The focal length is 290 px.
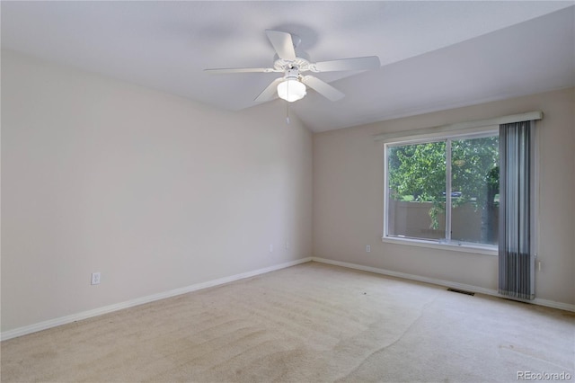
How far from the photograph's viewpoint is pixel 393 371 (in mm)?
2053

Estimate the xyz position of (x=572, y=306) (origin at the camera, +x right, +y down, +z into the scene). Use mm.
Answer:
(3087, 1240, 3146)

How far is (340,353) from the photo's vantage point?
7.47 feet

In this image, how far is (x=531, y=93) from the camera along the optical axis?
3420 millimetres

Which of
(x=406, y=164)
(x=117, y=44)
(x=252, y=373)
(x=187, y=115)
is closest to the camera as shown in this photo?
(x=252, y=373)

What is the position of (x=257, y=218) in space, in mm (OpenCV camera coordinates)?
(-478, 435, 4613)

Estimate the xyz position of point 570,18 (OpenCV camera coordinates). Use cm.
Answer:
(250, -153, 256)

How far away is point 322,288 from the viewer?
3.90 metres

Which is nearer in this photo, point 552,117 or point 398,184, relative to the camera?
point 552,117

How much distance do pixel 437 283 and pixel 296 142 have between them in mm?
3203

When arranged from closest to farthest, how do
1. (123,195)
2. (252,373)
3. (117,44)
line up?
(252,373), (117,44), (123,195)

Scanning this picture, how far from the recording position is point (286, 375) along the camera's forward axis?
78.8 inches

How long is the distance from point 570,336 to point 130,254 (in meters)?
4.36

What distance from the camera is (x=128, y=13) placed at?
2062mm

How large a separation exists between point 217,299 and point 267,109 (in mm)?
3013

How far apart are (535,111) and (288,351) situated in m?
3.72

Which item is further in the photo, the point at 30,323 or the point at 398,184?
the point at 398,184

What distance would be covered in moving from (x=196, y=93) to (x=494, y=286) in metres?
4.43

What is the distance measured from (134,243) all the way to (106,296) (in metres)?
0.59

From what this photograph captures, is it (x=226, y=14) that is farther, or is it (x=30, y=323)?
(x=30, y=323)

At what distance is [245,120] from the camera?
447 centimetres

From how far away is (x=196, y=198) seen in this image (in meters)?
3.84

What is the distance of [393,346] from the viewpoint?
7.82 feet
